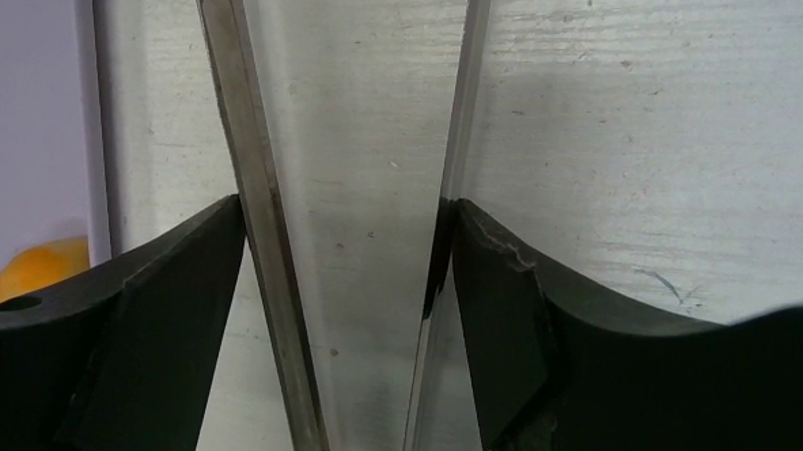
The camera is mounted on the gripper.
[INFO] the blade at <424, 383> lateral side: Right.
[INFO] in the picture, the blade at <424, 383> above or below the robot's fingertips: Below.
